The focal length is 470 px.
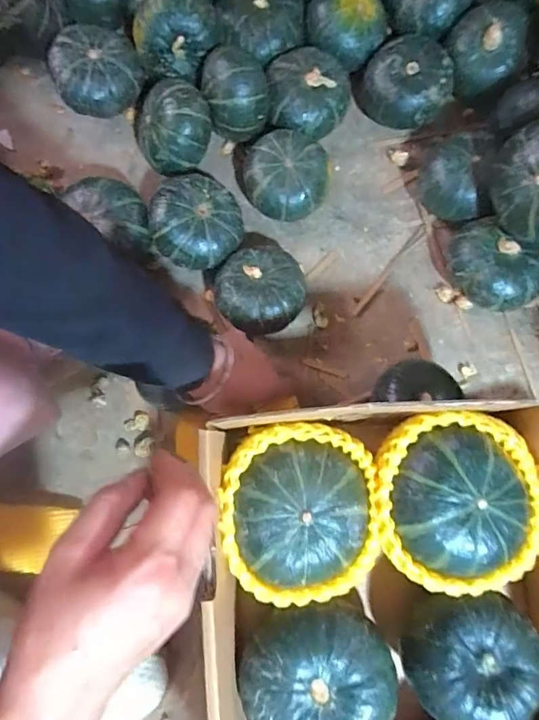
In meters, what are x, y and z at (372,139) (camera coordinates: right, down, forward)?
(0.126, -0.268, 0.569)

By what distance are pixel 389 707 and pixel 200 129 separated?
530 mm

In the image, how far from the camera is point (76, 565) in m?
0.216

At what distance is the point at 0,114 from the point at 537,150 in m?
0.601

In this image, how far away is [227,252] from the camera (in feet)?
1.638

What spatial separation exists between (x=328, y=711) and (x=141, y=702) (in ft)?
0.711

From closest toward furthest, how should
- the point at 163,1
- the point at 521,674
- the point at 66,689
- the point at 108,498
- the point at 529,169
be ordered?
the point at 66,689, the point at 108,498, the point at 521,674, the point at 529,169, the point at 163,1

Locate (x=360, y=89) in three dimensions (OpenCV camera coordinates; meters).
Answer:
(0.106, -0.313, 0.542)

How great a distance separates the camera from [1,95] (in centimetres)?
58.2

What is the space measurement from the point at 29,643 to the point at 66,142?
55.4cm

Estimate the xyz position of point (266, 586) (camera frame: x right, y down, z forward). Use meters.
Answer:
(-0.002, 0.163, 0.338)

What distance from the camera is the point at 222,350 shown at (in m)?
0.408

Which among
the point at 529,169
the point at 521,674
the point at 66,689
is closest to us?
the point at 66,689

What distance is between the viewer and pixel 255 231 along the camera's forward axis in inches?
21.82

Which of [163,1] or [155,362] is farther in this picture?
[163,1]

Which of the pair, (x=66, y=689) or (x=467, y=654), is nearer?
(x=66, y=689)

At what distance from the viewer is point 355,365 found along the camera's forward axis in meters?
0.512

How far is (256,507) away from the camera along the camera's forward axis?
33.5cm

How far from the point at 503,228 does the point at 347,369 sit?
0.211 m

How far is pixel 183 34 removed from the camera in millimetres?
501

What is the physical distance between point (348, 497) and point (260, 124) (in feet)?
1.323

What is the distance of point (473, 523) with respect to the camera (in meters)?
0.325
